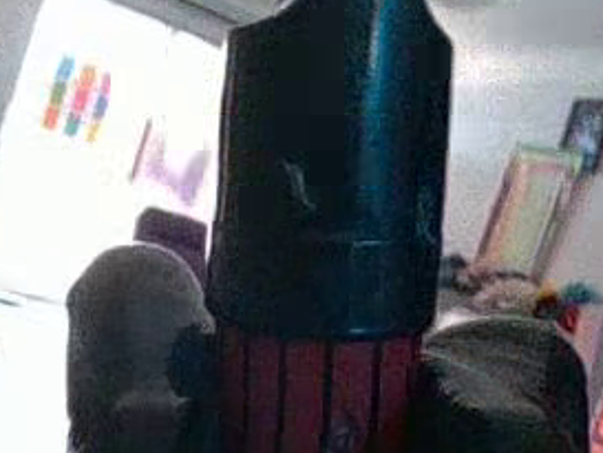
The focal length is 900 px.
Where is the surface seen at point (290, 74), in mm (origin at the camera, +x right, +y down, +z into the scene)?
(-1, -13, 81)

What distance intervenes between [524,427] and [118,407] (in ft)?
0.122

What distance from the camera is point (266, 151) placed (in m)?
0.082

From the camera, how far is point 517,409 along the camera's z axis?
0.256 feet

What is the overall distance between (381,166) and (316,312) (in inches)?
0.55

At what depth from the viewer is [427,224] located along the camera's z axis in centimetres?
8.4

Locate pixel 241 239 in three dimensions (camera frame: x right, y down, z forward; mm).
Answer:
(-6, 1, 84)

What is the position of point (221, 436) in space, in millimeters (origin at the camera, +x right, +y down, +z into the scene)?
(-8, 20, 85)

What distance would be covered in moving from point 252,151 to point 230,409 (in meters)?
0.025

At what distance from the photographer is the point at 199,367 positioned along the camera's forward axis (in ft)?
0.286

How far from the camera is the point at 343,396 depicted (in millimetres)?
83

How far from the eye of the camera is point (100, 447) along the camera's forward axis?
0.077 meters

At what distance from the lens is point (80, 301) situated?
13.3 centimetres

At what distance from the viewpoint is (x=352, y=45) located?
0.262 ft

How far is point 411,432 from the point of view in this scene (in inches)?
3.42
